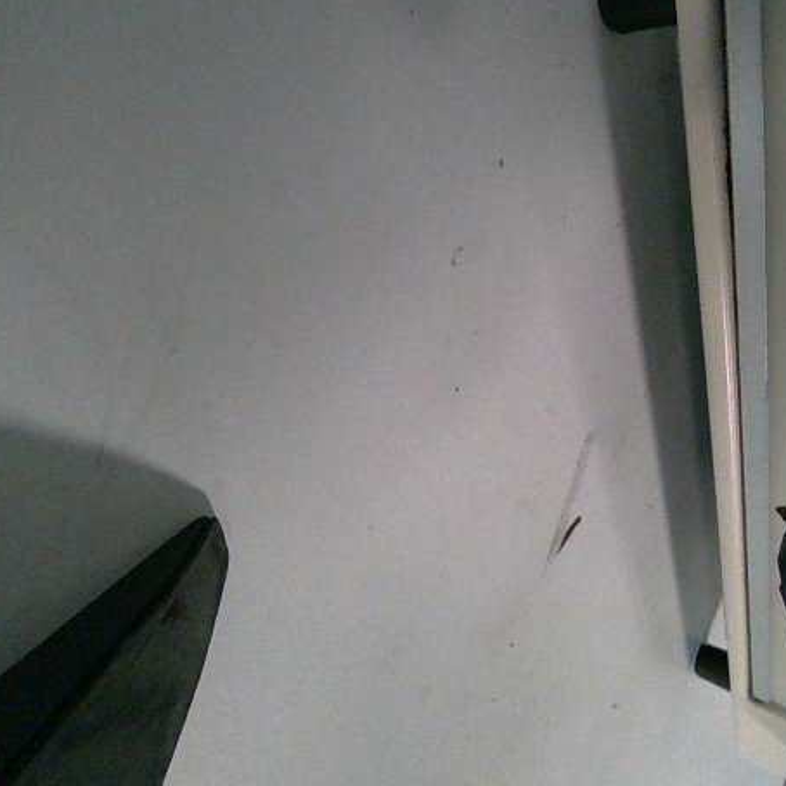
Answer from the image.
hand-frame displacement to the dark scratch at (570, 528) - 3.2 cm to the right; 6.1 cm down; 6.7 cm forward.
